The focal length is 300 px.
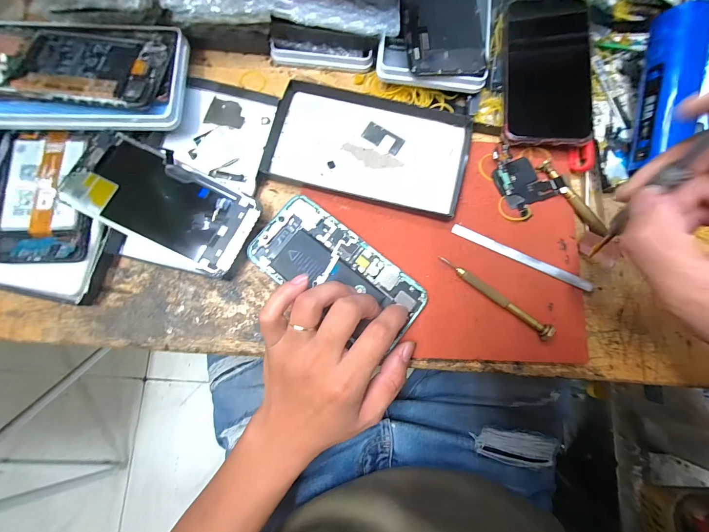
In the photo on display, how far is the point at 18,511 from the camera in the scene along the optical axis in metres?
0.742

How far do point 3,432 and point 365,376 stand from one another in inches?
29.32

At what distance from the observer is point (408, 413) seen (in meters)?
0.404

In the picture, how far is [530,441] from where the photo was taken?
36.2 centimetres

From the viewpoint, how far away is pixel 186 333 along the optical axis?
257mm

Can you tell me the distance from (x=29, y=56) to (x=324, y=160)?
0.246m

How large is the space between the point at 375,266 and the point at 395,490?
231 mm

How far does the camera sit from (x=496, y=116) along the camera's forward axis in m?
0.300

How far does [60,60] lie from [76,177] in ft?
0.309

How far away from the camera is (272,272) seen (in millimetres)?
262

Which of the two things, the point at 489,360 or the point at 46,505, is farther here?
the point at 46,505

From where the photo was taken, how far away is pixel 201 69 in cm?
29.6

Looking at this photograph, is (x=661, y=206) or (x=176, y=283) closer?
(x=661, y=206)

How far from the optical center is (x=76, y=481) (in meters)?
0.795

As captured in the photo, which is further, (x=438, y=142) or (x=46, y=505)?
(x=46, y=505)

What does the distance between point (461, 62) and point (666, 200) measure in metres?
0.200

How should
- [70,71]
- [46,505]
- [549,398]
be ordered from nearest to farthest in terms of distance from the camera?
1. [70,71]
2. [549,398]
3. [46,505]

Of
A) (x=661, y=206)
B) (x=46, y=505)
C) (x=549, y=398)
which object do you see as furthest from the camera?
(x=46, y=505)

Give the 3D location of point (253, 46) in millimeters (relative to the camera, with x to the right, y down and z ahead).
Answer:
(-98, -213, 295)

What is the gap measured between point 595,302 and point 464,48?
0.258 meters

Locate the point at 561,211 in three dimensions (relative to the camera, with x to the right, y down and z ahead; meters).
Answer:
(0.193, -0.051, 0.283)

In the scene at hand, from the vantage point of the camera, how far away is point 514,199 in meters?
0.284

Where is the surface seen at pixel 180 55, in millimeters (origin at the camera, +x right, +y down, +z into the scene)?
(-154, -187, 269)
